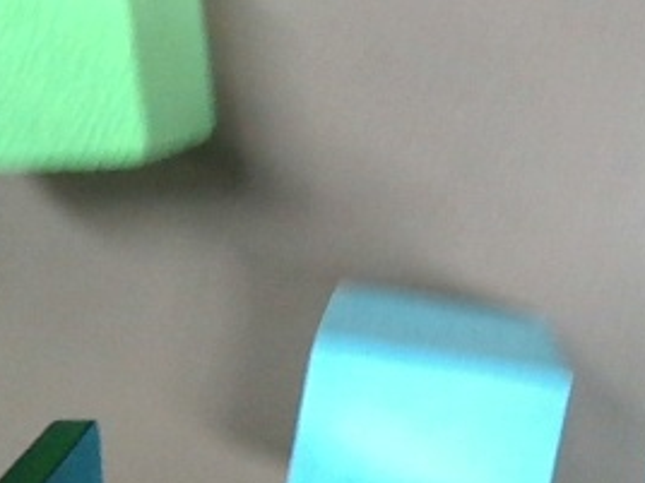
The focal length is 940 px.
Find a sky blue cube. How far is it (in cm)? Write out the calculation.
Position in the image: (422, 450)
Endpoints: (297, 427), (555, 476)
Apparent span = √((555 - 297)² + (476 - 427)²) = 263 px
Real span ≈ 6.1 cm
Distance = focal length · real span / apparent span = 940 · 6.1 / 263 = 21.8 cm
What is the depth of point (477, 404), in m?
0.216
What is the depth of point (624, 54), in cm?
27.1
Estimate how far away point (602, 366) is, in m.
0.276
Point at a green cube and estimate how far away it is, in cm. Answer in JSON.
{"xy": [32, 34], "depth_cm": 21.0}
